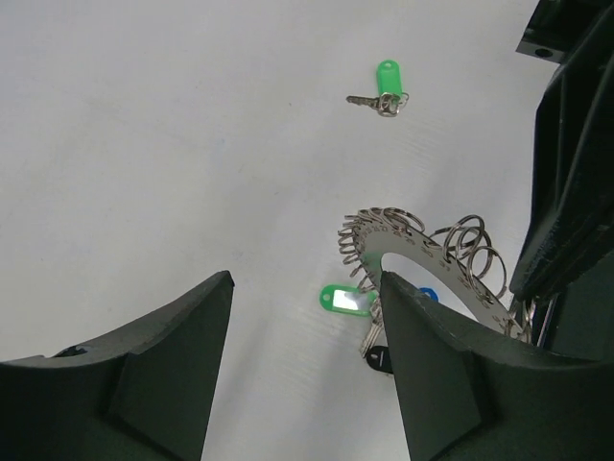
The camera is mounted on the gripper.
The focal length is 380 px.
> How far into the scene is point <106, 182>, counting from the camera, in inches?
13.9
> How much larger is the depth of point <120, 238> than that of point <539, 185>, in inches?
7.5
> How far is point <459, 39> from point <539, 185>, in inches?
12.9
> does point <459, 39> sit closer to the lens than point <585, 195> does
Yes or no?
no
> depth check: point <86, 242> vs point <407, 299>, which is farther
point <86, 242>
